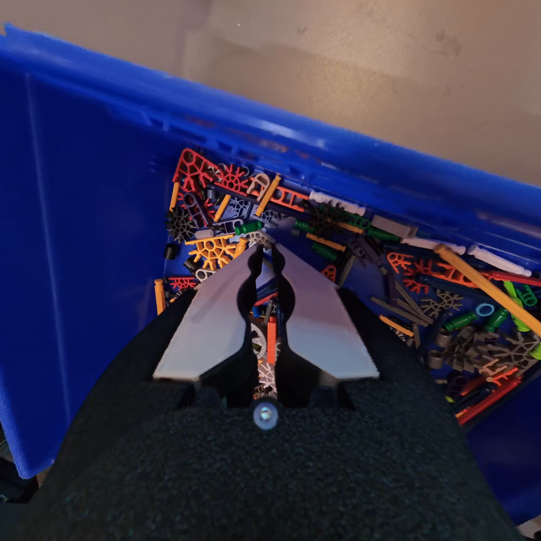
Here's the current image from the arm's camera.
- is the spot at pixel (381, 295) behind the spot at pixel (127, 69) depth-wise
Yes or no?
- yes
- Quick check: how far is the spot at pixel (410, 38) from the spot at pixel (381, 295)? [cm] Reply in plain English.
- From the spot at pixel (410, 38) to the spot at pixel (381, 295) it is 13.5 cm.
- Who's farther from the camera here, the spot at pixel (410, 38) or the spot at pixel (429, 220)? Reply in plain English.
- Between the spot at pixel (410, 38) and the spot at pixel (429, 220), the one lying at greater depth is the spot at pixel (410, 38).
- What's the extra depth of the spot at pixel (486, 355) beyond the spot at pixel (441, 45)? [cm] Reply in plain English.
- Subtracting the depth of the spot at pixel (441, 45) from that of the spot at pixel (486, 355) gives 2.1 cm.
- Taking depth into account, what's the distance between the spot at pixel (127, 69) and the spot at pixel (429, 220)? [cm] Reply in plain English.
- Taking depth into account, the spot at pixel (127, 69) and the spot at pixel (429, 220) are 9.7 cm apart.
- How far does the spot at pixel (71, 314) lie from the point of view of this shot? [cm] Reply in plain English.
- The distance between the lens and the spot at pixel (71, 314) is 12.0 cm.
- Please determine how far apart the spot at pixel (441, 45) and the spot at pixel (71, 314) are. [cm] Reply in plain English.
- The Euclidean distance from the spot at pixel (441, 45) to the spot at pixel (71, 314) measures 22.5 cm.
